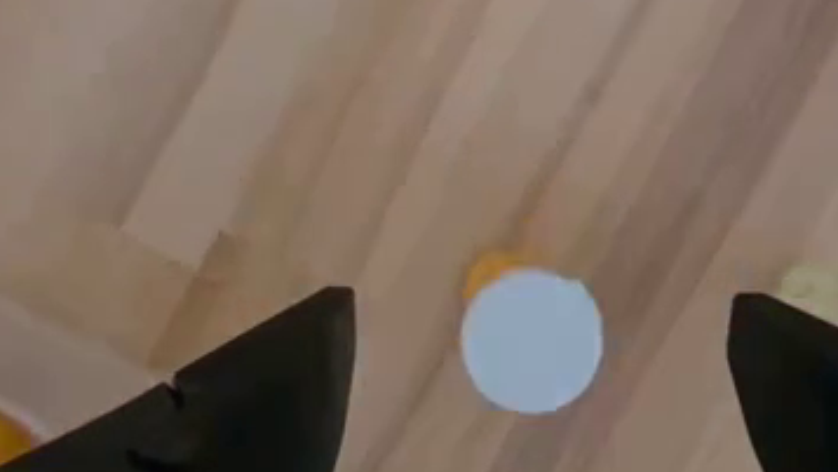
how much distance between gripper fingers and the white cap at (531, 327)
Report lengths in metres. Just the number. 0.03
